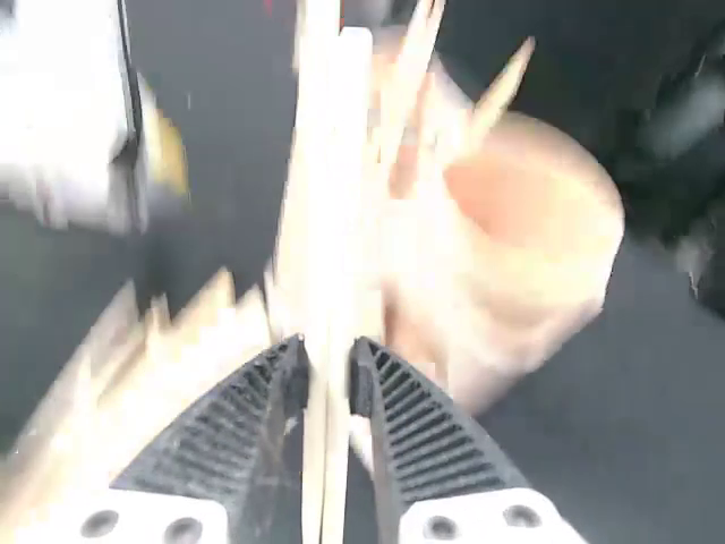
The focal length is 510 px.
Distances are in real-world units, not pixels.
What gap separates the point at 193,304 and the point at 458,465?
0.272 meters

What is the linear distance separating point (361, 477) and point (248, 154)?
25.5 cm

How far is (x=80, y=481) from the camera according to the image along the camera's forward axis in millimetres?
264

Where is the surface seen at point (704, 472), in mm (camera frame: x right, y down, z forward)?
(243, 145, 358)

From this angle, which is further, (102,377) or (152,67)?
(152,67)

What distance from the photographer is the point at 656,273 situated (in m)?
0.450

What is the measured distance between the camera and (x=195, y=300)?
0.333m

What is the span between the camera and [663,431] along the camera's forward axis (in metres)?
0.368

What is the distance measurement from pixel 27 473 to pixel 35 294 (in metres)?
0.103

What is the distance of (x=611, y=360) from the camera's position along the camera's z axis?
0.390m

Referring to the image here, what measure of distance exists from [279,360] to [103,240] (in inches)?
10.55

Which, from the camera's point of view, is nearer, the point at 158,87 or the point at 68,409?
the point at 68,409

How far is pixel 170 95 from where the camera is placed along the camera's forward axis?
42.4cm

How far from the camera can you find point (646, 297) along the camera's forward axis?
0.433 meters

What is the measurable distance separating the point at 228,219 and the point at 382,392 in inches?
11.29

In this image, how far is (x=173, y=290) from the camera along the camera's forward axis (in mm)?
332

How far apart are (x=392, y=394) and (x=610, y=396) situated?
1.064ft

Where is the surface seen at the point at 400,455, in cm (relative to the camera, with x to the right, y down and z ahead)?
(0.8, 3.4, 9.2)

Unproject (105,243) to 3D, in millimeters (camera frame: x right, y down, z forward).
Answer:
(-163, -14, 337)

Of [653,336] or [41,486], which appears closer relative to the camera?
[41,486]

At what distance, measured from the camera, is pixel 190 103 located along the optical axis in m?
0.424
